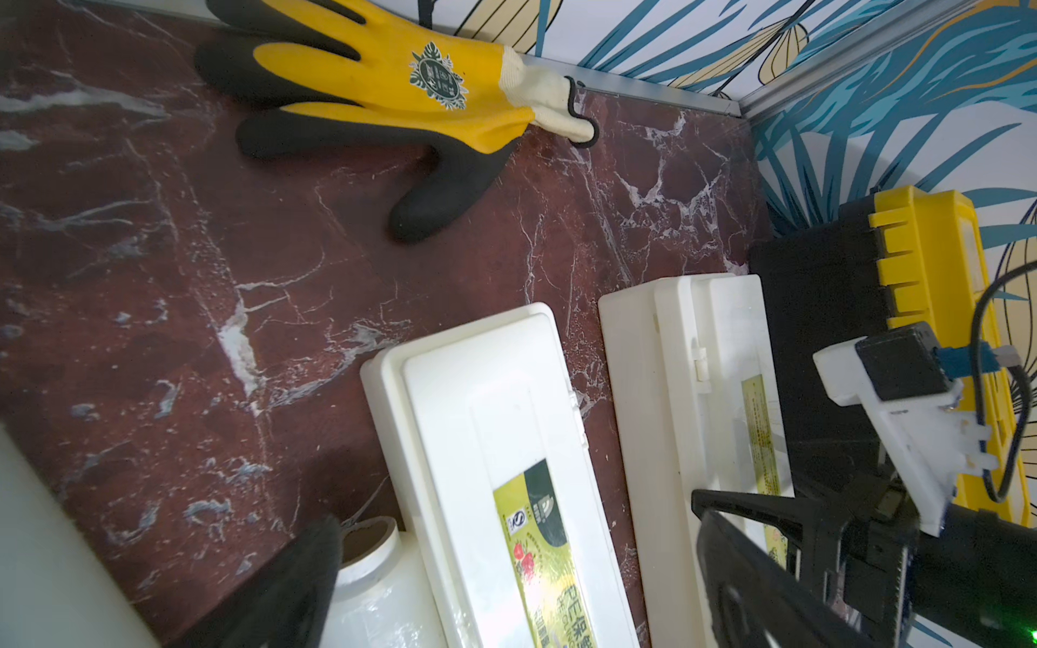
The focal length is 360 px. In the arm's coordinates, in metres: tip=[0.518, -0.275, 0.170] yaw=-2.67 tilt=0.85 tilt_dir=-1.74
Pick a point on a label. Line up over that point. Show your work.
Label: at (527, 507)
Where the gripper would land: (437, 486)
Offset right in the image ≈ 0.041 m
Offset up in the image ≈ -0.013 m
Image right, in the arm's axes = (cos(yaw), sin(yaw)) = (cos(-2.67), sin(-2.67)) = (-0.891, -0.454)
Image up, in the arm's axes = (-sin(yaw), cos(yaw)) = (0.454, -0.891)
Move = offset right * image right + offset up * image up = 0.041 * (-0.891, -0.454) + (-0.013) * (0.454, -0.891) = (-0.042, -0.007) m
Target = tip + move = (0.518, -0.275) + (-0.042, -0.007) = (0.476, -0.282) m
Distance to move = sqrt((-0.042)^2 + (-0.007)^2) = 0.043 m
Lined up before the move (within 0.02 m)? 0.043 >= 0.02, so no
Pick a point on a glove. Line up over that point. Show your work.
Glove: at (362, 77)
Where the gripper would land: (437, 486)
Offset right in the image ≈ -0.028 m
Offset up in the image ≈ 0.200 m
Image right, in the arm's axes = (cos(yaw), sin(yaw)) = (cos(-2.67), sin(-2.67)) = (-0.891, -0.454)
Image up, in the arm's axes = (-sin(yaw), cos(yaw)) = (0.454, -0.891)
Move = offset right * image right + offset up * image up = -0.028 * (-0.891, -0.454) + 0.200 * (0.454, -0.891) = (0.116, -0.165) m
Target = tip + move = (0.518, -0.275) + (0.116, -0.165) = (0.634, -0.440) m
Distance to move = sqrt(0.116^2 + (-0.165)^2) = 0.202 m
Lined up before the move (within 0.02 m)? 0.202 >= 0.02, so no
